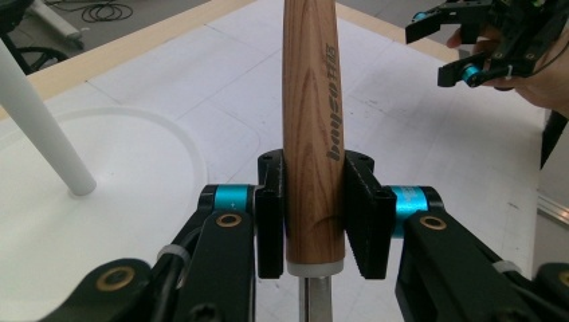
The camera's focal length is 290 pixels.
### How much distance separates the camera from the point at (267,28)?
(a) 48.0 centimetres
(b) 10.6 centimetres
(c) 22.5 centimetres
(a)

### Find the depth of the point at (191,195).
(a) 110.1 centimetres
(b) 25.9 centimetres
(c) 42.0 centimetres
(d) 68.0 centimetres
(b)

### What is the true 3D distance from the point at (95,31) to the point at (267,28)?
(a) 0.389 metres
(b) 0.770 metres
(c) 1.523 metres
(c)

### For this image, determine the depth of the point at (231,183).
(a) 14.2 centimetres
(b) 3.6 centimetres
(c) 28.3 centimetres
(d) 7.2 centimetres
(c)

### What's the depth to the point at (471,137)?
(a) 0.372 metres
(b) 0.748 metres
(a)

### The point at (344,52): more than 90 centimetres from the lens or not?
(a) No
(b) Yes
(a)

